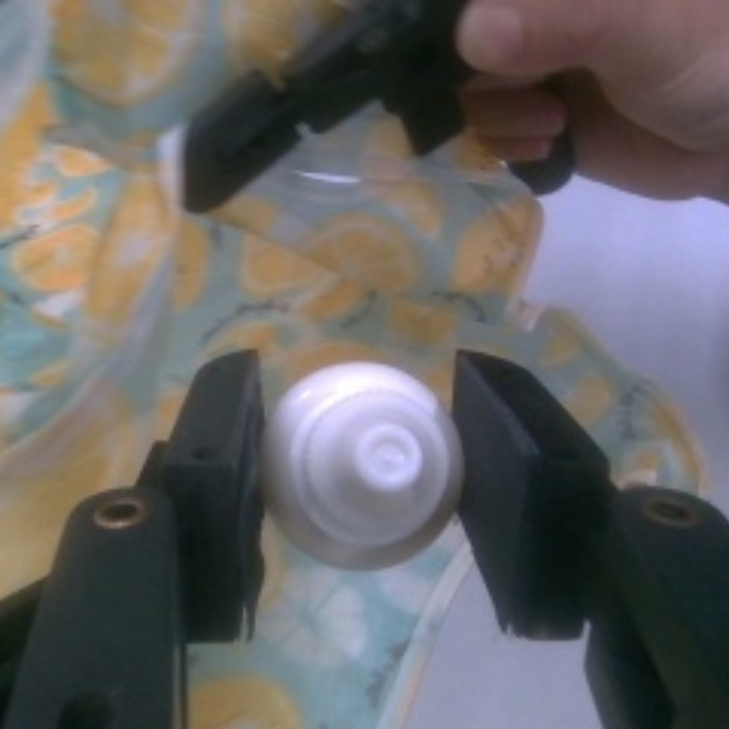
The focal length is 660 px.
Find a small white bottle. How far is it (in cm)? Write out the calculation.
Pixel: (362, 457)
Opposite edges: (362, 362), (362, 566)
Size in the image = 566 − 362 = 204 px
Physical size ≈ 2.8 cm
Distance = focal length × physical size ÷ size in the image = 660 × 2.8 ÷ 204 = 9.1 cm
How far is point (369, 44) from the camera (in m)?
0.18
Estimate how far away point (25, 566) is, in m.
0.26
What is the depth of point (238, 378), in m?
0.10
